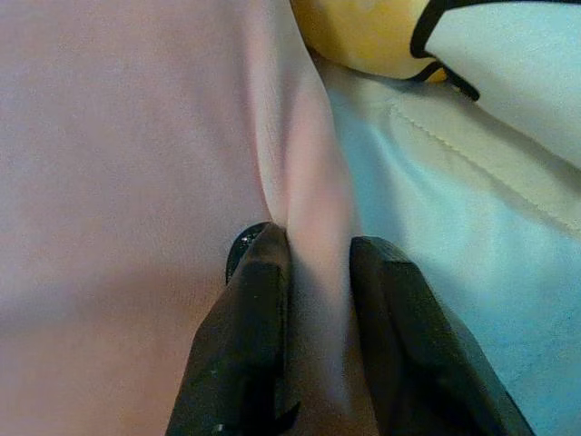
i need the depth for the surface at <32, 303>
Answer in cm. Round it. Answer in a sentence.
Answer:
In this image, the depth of the surface at <32, 303> is roughly 9 centimetres.
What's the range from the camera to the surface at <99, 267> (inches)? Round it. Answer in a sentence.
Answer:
The depth of the surface at <99, 267> is 4 inches.
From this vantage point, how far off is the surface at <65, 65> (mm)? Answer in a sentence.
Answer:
Along the camera's viewing axis, the surface at <65, 65> is 106 millimetres out.
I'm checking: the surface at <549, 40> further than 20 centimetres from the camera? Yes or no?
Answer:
No.
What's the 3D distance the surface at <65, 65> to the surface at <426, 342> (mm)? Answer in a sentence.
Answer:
A string stretched from the surface at <65, 65> to the surface at <426, 342> would measure 116 millimetres.
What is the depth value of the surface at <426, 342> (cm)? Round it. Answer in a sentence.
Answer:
Looking through the camera, the surface at <426, 342> is about 6 centimetres away.
